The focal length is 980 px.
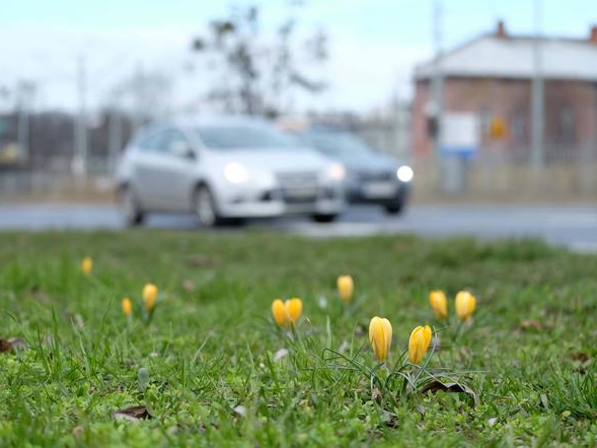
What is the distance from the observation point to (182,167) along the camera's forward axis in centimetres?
1264

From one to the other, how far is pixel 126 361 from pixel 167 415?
694 mm

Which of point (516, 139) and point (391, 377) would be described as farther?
point (516, 139)

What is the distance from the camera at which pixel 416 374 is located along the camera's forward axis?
250cm

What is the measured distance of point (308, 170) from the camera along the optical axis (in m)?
12.1

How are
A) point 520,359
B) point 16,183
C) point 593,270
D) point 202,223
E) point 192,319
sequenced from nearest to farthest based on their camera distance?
point 520,359 < point 192,319 < point 593,270 < point 202,223 < point 16,183

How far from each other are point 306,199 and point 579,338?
8.68 m

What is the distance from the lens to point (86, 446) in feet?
6.39

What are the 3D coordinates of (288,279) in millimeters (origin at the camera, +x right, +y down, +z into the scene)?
(-60, 325, 5762)

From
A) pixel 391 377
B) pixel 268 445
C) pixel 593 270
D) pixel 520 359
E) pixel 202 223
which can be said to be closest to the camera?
pixel 268 445

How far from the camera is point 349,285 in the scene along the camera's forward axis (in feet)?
12.6

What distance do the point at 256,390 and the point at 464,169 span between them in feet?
93.9

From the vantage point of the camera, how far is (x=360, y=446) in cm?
203

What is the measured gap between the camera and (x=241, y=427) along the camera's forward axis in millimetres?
2087

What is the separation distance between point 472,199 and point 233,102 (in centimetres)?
783

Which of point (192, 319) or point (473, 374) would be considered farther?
point (192, 319)

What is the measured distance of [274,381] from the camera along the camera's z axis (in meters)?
2.47

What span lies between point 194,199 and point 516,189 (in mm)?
19302

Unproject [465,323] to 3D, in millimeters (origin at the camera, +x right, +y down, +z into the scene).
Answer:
(638, 381, 3727)

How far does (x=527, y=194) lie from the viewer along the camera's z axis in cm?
2950

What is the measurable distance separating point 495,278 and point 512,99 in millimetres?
38259

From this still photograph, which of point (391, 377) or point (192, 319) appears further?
point (192, 319)

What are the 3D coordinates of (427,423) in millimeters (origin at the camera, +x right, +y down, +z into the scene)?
(297, 460, 2257)
